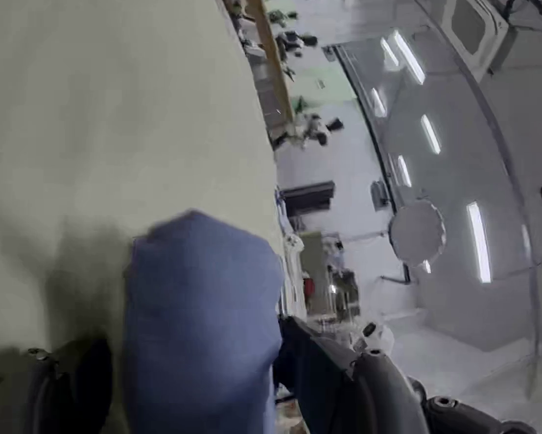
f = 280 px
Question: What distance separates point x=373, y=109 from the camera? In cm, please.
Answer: Its depth is about 941.5 centimeters.

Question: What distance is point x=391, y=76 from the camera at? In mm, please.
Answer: Maybe 8350 millimeters.

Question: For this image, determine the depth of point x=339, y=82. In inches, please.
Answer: That's 201.0 inches.

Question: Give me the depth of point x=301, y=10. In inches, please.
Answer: Estimated at 215.6 inches.

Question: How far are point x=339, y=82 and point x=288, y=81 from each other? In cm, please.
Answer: That's roughly 113.4 centimeters.

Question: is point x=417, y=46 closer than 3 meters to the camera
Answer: no

